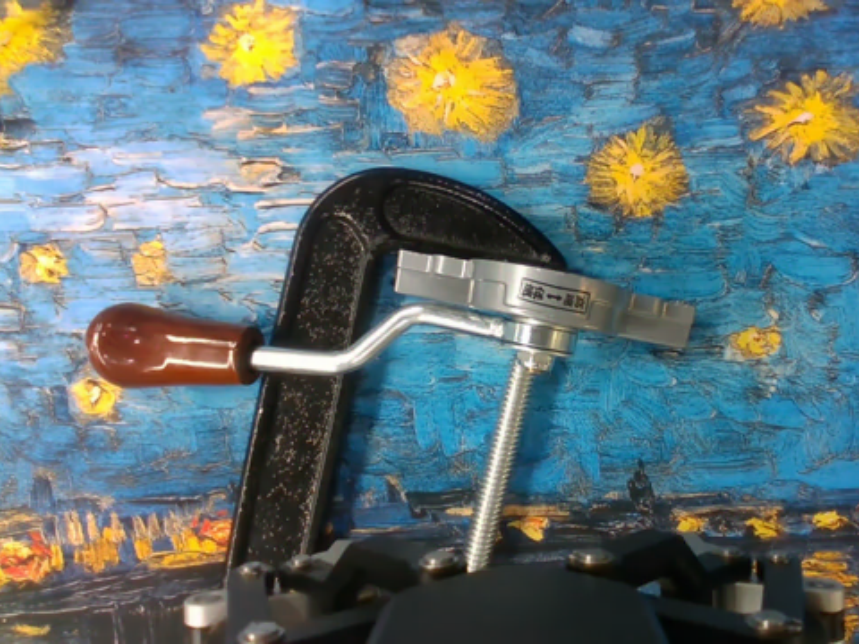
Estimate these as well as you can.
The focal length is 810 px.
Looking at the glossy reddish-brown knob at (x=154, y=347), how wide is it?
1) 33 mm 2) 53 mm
1
